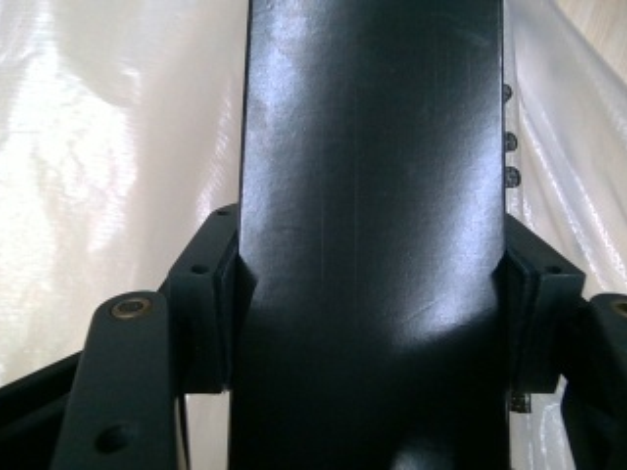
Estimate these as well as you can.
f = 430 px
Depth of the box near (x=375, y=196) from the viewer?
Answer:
8.7 centimetres
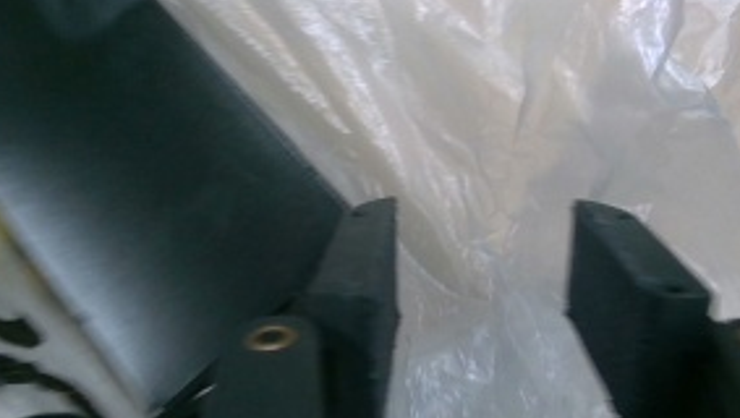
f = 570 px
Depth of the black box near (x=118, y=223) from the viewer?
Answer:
13.9 centimetres
